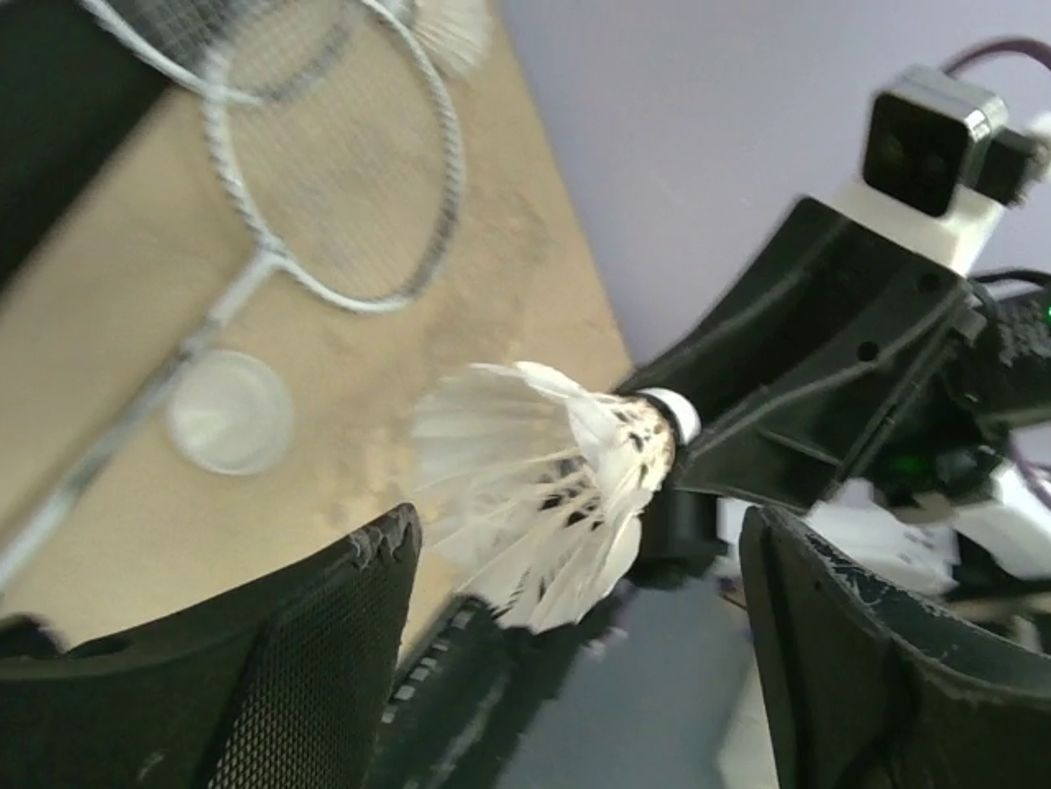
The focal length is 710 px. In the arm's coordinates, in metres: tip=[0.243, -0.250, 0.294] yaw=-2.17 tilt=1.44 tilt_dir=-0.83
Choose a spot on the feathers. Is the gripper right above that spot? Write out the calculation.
Feathers: at (534, 477)
Spot straight below the gripper: (28, 620)
Gap right in the image ≈ 0.006 m
Gap up in the image ≈ 0.016 m
Image right, in the arm's axes = (cos(yaw), sin(yaw)) = (cos(-2.17), sin(-2.17)) = (-0.564, -0.826)
Image up, in the arm's axes = (-sin(yaw), cos(yaw)) = (0.826, -0.564)
Move = gap right · image right + gap up · image up = 0.006 · (-0.564, -0.826) + 0.016 · (0.826, -0.564) = (0.010, -0.014) m
Target = tip + move = (0.243, -0.250) + (0.010, -0.014) = (0.253, -0.264) m
Distance to move = √(0.010² + (-0.014)²) = 0.017 m
Lined up (within 0.02 m)? 0.017 < 0.02, so yes
